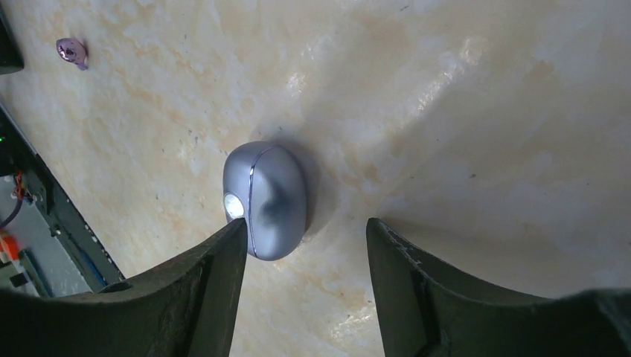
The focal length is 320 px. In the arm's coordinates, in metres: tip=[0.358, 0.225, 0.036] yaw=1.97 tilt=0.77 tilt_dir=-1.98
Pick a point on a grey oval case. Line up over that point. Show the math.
Grey oval case: pixel (266, 200)
Spot straight below the gripper: (329, 209)
Gap right in the image ≈ -0.017 m
Gap up in the image ≈ 0.011 m
Image right, in the arm's axes = (cos(yaw), sin(yaw)) = (cos(1.97), sin(1.97)) = (-0.389, 0.921)
Image up, in the arm's axes = (-sin(yaw), cos(yaw)) = (-0.921, -0.389)
Move = gap right × image right + gap up × image up = -0.017 × (-0.389, 0.921) + 0.011 × (-0.921, -0.389) = (-0.004, -0.020) m
New position = tip + move = (0.358, 0.225) + (-0.004, -0.020) = (0.354, 0.205) m
Length of the move = √((-0.004)² + (-0.020)²) = 0.02040 m
Lined up already (within 0.02 m)? 0.02040 ≥ 0.02, so no
